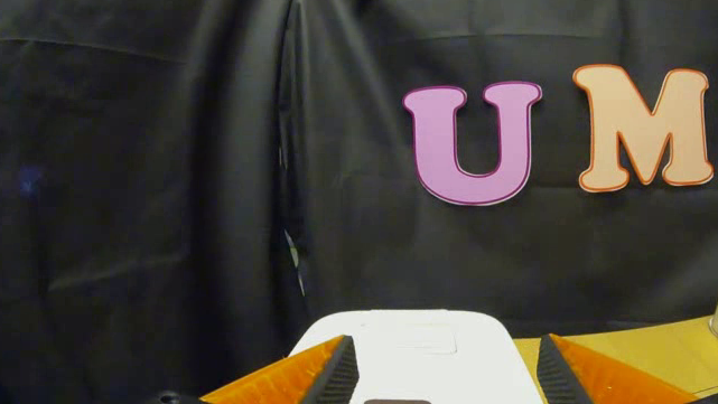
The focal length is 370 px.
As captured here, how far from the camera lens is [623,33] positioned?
1.847 ft

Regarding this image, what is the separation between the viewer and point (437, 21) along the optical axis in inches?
30.32

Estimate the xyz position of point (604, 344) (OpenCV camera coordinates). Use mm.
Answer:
(419, 306, 486)

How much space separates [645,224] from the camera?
0.595 meters

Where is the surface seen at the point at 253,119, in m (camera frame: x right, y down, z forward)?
(-0.258, -0.215, 0.808)

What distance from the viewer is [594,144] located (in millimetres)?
624

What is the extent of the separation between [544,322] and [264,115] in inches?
34.19

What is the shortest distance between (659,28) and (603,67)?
0.717ft

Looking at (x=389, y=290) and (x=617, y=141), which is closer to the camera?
(x=617, y=141)

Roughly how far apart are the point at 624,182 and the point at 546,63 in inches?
13.90

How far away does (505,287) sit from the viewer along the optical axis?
2.406 ft

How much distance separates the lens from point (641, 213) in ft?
1.960

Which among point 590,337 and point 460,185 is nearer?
point 590,337

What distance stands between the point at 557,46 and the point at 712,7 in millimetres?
508

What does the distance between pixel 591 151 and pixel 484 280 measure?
0.406m

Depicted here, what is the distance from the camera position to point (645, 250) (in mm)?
600

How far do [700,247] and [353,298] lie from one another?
2.851 ft

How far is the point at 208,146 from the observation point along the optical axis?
0.698 metres

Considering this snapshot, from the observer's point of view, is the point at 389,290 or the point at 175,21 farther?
the point at 389,290

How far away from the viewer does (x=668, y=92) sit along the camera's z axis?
530 mm

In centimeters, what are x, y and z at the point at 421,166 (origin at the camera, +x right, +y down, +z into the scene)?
(14.0, -9.2, 79.2)
